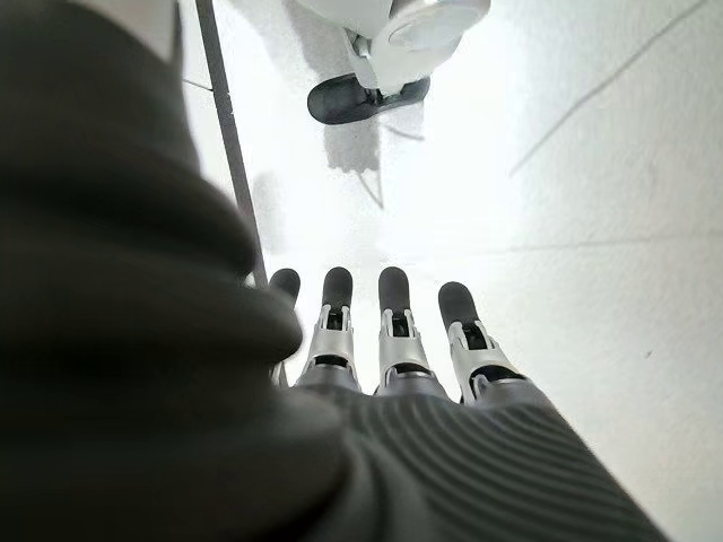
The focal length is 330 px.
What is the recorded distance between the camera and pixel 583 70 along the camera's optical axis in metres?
0.457

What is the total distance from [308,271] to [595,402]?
544 mm

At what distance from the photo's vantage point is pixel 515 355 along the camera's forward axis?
577 millimetres

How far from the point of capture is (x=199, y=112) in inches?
17.73

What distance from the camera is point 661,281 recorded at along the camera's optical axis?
1.633ft

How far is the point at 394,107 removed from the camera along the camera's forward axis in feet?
1.691

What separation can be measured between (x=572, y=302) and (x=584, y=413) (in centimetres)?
20.5

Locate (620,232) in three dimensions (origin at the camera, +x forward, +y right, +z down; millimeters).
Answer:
(494, 428, -62)

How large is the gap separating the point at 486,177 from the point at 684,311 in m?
0.363

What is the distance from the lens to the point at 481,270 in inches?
22.21

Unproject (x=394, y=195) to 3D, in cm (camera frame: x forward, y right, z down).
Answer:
(56.7, 10.5, -13.2)

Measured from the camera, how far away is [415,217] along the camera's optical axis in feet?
1.868

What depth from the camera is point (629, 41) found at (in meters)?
0.419

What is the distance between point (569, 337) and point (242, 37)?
0.725 meters

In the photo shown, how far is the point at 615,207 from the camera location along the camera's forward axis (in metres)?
0.487

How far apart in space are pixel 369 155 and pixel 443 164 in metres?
0.120

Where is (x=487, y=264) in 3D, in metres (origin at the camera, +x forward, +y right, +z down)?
(0.560, 0.258, -0.015)

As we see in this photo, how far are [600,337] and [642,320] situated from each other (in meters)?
0.063
